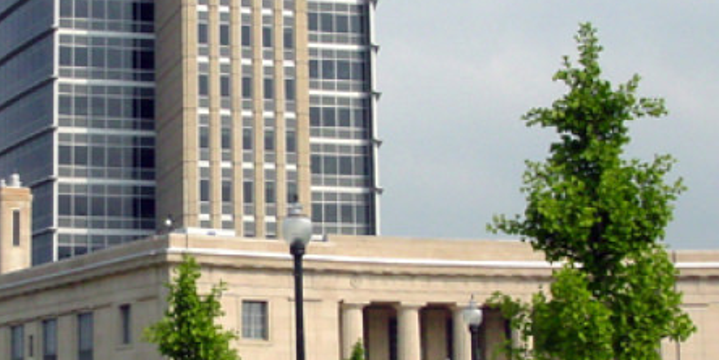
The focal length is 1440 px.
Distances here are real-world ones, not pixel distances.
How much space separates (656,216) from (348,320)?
179ft

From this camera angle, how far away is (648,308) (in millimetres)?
19204

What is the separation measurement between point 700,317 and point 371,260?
17.5m

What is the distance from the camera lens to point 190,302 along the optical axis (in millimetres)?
25467

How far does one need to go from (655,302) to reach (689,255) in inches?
2357

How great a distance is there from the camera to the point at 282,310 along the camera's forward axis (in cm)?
7161

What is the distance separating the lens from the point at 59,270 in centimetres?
7622

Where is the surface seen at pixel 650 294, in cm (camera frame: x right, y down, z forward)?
(373, 148, 1924)

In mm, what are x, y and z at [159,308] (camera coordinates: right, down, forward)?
(-9663, 6252, 69253)

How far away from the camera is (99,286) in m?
73.2

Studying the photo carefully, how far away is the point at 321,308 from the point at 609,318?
54.2 metres

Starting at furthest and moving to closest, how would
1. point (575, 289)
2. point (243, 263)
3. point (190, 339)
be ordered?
point (243, 263) > point (190, 339) > point (575, 289)

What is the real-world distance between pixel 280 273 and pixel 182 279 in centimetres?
4693

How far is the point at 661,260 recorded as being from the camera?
19283 millimetres

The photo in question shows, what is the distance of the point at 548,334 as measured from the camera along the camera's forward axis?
63.7 ft

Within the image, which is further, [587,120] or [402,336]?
[402,336]

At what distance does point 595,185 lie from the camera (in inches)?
769

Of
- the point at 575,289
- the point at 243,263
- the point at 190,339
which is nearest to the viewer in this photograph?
the point at 575,289

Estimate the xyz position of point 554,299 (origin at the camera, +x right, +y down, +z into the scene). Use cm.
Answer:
(253, 156, 1931)

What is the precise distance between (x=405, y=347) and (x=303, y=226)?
49839 millimetres

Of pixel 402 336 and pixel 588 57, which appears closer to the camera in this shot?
pixel 588 57

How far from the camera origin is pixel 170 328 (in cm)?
2560

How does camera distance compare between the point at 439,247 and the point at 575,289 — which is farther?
the point at 439,247
